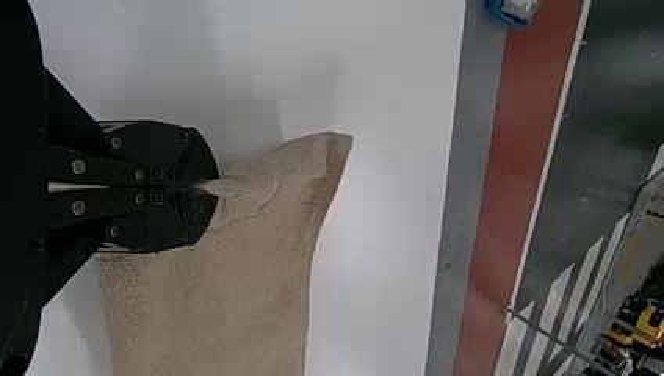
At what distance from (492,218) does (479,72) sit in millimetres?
1082

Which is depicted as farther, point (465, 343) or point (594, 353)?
point (594, 353)

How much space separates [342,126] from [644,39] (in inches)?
156.95

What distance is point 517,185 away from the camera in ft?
8.03

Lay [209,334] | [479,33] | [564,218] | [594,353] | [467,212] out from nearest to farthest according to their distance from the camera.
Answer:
[209,334]
[479,33]
[467,212]
[564,218]
[594,353]

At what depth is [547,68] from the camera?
2.15 metres

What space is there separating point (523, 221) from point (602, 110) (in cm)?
123.0

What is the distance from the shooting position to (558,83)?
2.31m

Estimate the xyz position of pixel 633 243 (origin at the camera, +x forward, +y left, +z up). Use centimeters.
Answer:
(548.8, -492.4, -93.1)

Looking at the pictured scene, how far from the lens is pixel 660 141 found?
14.425 feet

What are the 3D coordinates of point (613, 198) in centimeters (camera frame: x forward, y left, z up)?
(395.2, -330.7, -13.6)

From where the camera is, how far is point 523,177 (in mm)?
2458

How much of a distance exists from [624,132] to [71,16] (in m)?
4.54

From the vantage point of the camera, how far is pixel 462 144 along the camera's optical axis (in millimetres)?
1880

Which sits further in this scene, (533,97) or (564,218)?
(564,218)

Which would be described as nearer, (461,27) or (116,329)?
(116,329)

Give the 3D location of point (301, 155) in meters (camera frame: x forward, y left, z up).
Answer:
(0.258, 0.023, 0.023)

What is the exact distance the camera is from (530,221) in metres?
2.77

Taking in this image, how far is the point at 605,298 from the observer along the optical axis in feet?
18.30

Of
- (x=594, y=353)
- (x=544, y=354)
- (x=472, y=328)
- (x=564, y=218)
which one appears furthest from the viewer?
(x=594, y=353)

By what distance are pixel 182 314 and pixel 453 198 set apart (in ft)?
6.34

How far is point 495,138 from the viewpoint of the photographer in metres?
2.06

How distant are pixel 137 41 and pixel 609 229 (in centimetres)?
565.7
